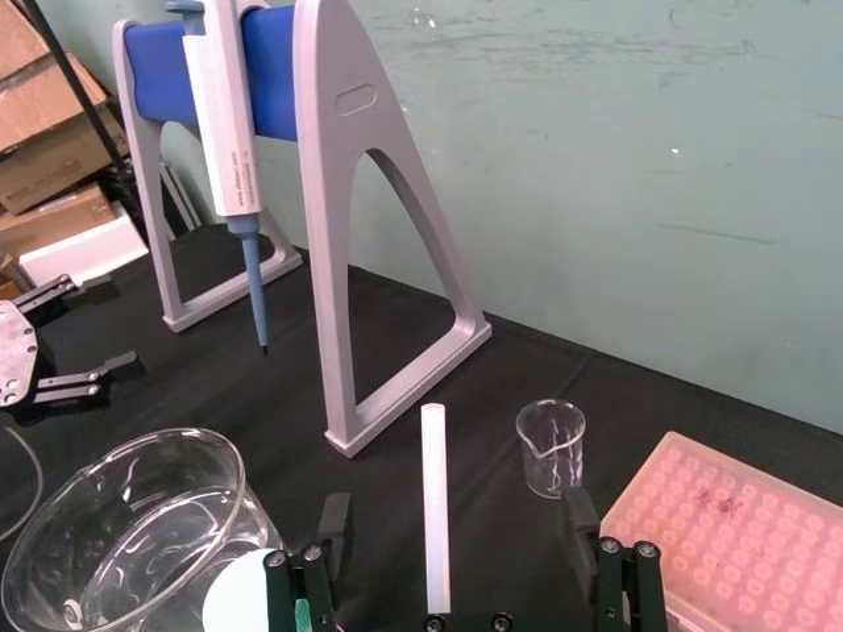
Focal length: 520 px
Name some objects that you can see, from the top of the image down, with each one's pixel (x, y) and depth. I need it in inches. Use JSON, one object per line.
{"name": "white blue pipette", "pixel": [212, 41], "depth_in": 11.2}
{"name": "pipette stand", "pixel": [318, 80], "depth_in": 10.2}
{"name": "cardboard box", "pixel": [37, 98], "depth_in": 53.2}
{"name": "pipette stand", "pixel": [144, 134], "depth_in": 17.9}
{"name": "cardboard box", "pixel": [46, 165], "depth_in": 56.3}
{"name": "cardboard box", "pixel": [87, 208], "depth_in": 56.8}
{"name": "cardboard box", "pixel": [96, 252], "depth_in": 57.3}
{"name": "small glass beaker", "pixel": [551, 431], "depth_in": 12.6}
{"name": "small glass beaker", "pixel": [137, 539], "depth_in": 9.7}
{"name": "pink pipette tip box", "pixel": [743, 548], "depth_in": 8.8}
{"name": "white round object", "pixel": [236, 601], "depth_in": 6.6}

